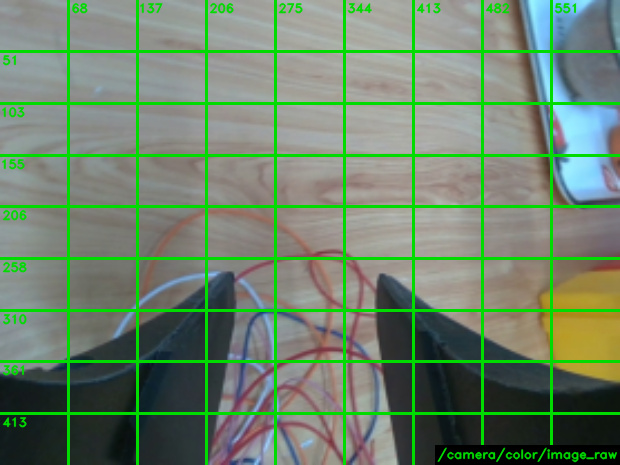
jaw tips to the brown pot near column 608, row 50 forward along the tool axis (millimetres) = 327
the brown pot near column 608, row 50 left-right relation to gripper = right
